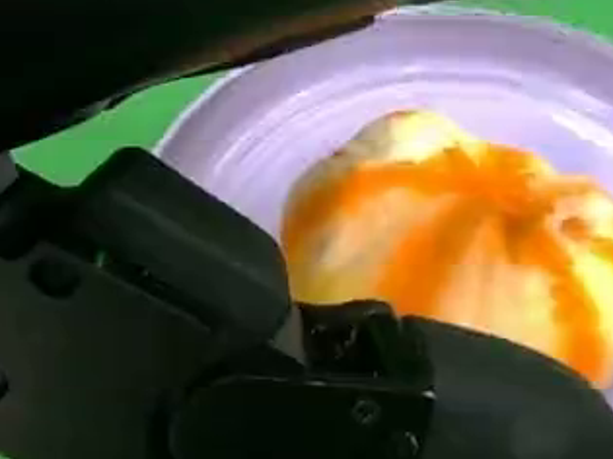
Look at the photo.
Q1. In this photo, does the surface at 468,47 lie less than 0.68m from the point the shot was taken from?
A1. Yes.

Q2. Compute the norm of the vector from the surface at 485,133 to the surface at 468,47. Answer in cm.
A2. Approx. 3.6cm.

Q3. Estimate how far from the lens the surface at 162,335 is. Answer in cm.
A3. Approx. 9.2cm.

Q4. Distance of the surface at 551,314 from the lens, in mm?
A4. Approx. 187mm.

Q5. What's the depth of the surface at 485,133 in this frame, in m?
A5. Approx. 0.264m.

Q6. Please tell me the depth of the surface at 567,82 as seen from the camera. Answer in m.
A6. Approx. 0.269m.

